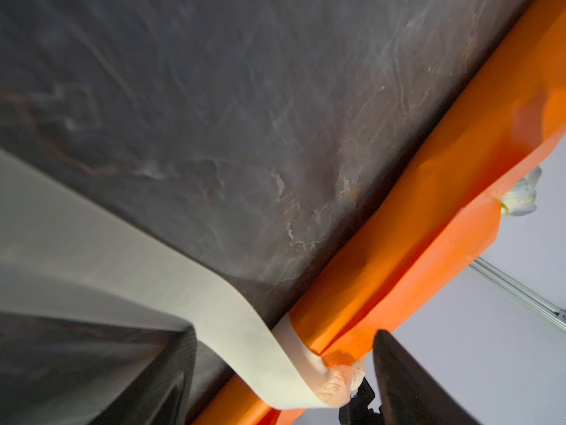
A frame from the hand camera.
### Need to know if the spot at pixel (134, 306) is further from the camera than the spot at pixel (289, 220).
no

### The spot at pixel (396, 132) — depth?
0.131 m

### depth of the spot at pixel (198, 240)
0.073 m

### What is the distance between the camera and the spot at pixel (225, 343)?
0.111 m

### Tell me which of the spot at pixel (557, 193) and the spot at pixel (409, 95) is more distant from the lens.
the spot at pixel (557, 193)

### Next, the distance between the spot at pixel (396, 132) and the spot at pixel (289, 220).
0.078 m

